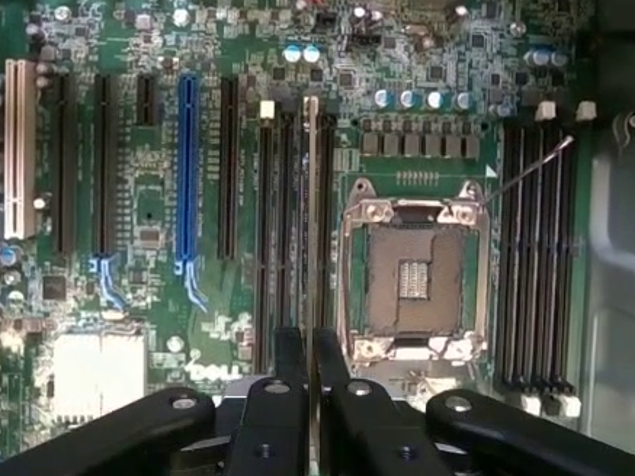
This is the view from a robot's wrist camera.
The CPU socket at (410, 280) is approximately 0.08 m in width.
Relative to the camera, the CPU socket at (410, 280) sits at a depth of 0.29 m.
